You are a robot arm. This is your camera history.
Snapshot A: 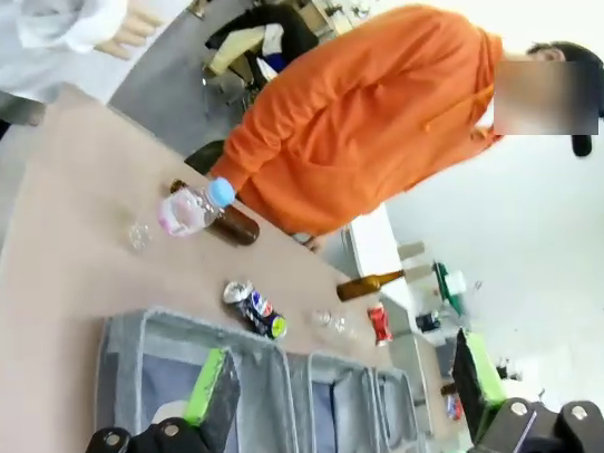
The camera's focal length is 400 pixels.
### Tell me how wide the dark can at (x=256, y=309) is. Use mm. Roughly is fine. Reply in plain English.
It measures about 50 mm.

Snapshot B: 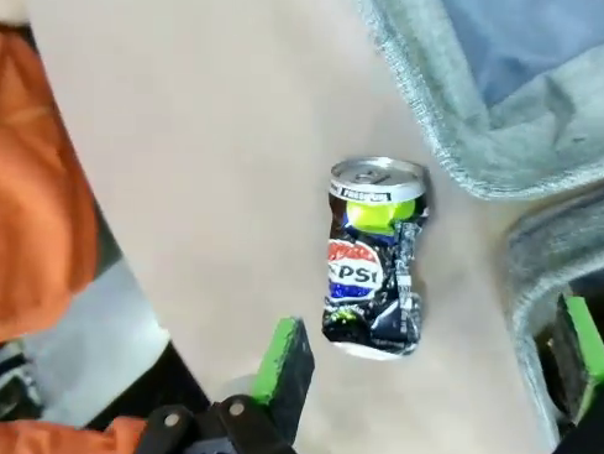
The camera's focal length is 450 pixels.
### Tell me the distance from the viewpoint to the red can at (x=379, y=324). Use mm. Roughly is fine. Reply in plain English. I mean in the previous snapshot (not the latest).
1241 mm.

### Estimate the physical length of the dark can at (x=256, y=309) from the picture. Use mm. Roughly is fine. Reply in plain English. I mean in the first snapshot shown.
Roughly 135 mm.

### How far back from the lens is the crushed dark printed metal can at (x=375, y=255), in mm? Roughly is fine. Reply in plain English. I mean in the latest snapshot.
262 mm, roughly.

